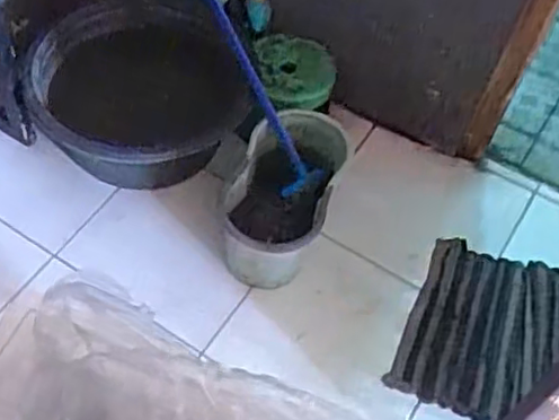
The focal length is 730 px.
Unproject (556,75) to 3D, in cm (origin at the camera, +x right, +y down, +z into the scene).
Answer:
(68.3, -33.9, 196.1)

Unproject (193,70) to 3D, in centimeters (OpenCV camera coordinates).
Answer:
(-20.5, -33.0, 172.3)

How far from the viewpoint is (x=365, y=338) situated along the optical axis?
1.553 metres

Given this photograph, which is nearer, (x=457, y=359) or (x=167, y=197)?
(x=457, y=359)

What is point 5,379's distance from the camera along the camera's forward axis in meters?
0.562

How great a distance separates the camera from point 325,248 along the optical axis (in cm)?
165.4

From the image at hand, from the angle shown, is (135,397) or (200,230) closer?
(135,397)

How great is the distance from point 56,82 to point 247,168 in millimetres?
692

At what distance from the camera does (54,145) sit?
5.618ft

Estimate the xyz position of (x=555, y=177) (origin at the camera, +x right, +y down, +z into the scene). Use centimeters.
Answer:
(63.4, -7.6, 182.8)

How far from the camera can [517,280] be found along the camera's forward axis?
5.339ft

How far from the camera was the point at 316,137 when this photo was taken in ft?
5.558

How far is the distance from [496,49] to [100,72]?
92.9 cm

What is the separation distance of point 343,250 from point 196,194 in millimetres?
348

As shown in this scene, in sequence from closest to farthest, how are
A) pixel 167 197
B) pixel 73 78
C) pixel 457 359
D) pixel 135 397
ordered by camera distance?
1. pixel 135 397
2. pixel 457 359
3. pixel 167 197
4. pixel 73 78

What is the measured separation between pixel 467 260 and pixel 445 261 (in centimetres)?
4.4

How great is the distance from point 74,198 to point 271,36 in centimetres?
59.2

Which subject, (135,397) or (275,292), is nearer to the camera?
(135,397)

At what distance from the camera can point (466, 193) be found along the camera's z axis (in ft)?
5.756

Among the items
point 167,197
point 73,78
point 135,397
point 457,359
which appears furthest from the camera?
point 73,78

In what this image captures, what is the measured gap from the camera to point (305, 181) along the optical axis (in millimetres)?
1580

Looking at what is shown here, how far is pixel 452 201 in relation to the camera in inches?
68.23

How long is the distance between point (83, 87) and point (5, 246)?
507mm
